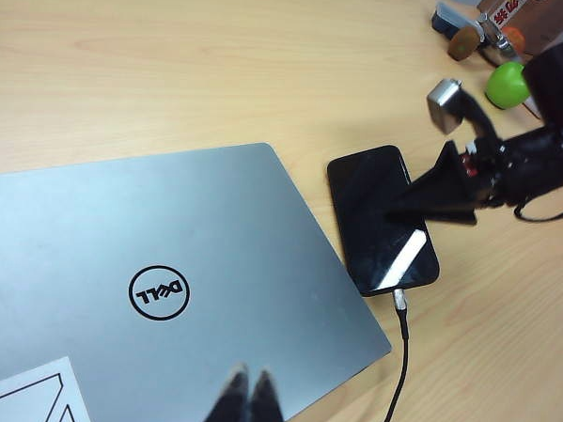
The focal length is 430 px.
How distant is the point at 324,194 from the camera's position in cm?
45.4

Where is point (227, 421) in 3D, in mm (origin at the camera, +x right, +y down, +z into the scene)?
(-10, 39, 80)

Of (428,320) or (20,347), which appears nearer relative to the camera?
(20,347)

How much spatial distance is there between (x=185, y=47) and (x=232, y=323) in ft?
1.084

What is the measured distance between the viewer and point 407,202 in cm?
39.8

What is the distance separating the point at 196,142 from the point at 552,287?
48.2 centimetres

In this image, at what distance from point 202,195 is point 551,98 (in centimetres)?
28.4

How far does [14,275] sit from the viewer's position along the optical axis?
260mm

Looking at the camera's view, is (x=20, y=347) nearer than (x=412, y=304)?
Yes

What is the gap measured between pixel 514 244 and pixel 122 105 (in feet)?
1.660

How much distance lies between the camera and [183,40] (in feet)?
1.620

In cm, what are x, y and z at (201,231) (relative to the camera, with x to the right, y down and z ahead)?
(-6.2, 1.6, 33.5)

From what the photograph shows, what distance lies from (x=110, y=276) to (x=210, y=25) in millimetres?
368

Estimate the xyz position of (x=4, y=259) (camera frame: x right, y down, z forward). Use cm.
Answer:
(-16.7, 2.9, 26.2)

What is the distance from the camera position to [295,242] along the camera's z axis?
0.371 metres

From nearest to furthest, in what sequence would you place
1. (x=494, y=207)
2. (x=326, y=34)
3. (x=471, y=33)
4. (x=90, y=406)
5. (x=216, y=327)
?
1. (x=90, y=406)
2. (x=216, y=327)
3. (x=494, y=207)
4. (x=326, y=34)
5. (x=471, y=33)

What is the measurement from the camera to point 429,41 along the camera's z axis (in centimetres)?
83.8

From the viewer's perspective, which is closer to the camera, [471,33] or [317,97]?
[317,97]

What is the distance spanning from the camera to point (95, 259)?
286mm

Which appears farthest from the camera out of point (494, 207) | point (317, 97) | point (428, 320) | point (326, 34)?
point (326, 34)

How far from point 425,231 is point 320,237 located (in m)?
0.101

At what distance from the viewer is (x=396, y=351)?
378 millimetres

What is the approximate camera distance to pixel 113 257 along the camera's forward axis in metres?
0.293
